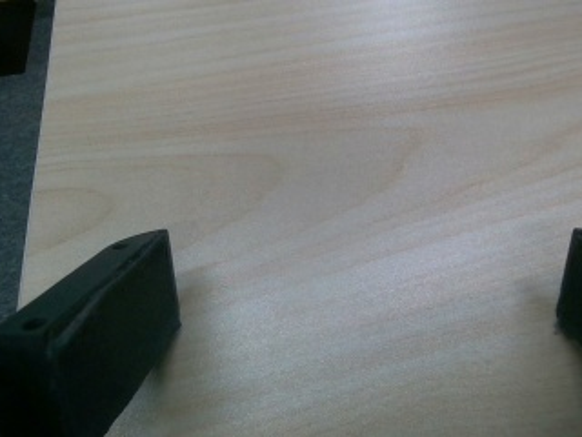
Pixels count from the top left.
The range from the camera to the spot at 351,346 is nine centimetres.
The image puts the spot at 170,50 at a depth of fourteen centimetres.
Looking at the spot at 77,279 and the spot at 406,35, the camera sits closer to the spot at 77,279.
Measured from the camera, the farther of the spot at 130,22 and the spot at 366,408 is the spot at 130,22.
The spot at 424,110 and the spot at 406,35 are four centimetres apart.
Looking through the camera, the spot at 424,110 is about twelve centimetres away.
